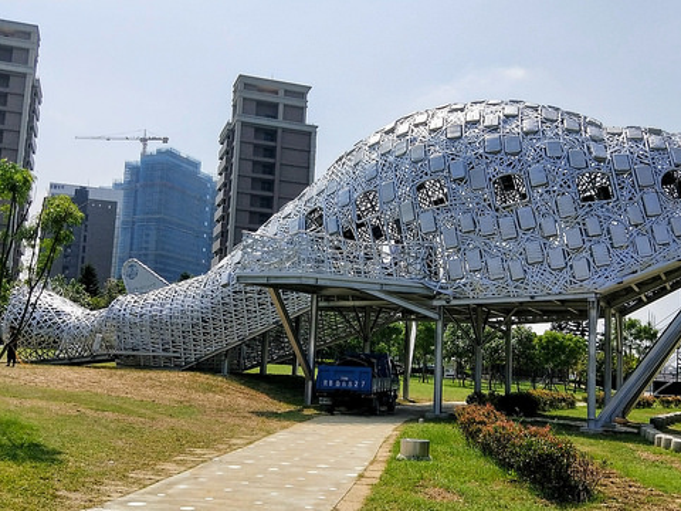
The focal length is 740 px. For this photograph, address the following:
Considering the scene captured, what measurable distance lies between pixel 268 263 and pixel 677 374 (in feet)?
164

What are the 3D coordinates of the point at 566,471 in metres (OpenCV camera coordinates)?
(4.24, 4.06, 13.79)

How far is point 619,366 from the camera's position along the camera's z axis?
38611 mm

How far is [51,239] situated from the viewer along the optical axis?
1929cm

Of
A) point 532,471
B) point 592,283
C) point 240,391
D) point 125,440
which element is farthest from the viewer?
point 240,391

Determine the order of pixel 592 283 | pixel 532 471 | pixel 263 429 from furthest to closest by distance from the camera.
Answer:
pixel 592 283 → pixel 263 429 → pixel 532 471

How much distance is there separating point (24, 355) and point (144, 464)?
122ft

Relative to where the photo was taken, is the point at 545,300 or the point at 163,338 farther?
the point at 163,338

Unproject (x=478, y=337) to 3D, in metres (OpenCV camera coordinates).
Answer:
(7.62, 4.49, 40.74)

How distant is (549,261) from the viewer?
32346 millimetres

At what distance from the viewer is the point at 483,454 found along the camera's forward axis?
19246mm

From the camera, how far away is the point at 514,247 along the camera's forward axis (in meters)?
33.3

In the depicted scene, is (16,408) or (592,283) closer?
(16,408)

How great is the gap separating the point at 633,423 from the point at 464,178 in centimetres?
1356

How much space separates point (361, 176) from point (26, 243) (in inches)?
829

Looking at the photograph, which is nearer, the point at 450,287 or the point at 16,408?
the point at 16,408

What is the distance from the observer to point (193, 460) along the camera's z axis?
57.5ft

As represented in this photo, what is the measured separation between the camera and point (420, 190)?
36.4m

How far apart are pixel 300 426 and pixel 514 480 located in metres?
13.9

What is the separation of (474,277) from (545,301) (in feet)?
11.4

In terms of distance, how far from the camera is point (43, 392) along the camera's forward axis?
90.2 ft

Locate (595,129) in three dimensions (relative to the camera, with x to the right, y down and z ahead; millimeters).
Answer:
(11686, -5764, 33706)

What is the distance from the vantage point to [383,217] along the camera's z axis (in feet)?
120
